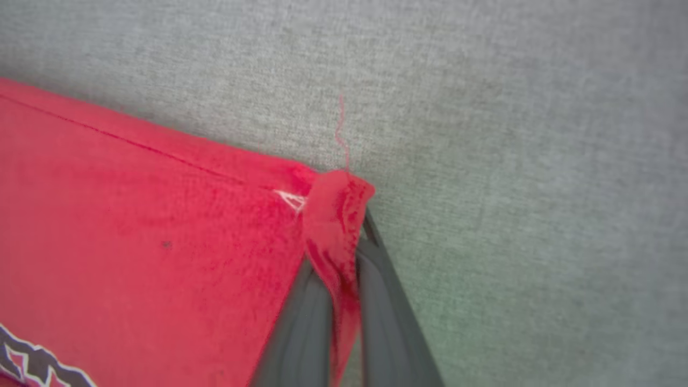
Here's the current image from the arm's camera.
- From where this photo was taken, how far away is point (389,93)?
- 10.2 cm.
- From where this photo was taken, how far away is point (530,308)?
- 10.1 cm.
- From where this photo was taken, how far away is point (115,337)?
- 11.7 cm.
